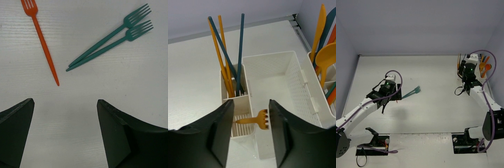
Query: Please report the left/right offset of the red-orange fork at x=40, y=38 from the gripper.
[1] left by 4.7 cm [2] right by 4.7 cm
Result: [1]
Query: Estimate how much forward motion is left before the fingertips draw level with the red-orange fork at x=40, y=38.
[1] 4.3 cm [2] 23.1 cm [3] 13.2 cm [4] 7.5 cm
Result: [3]
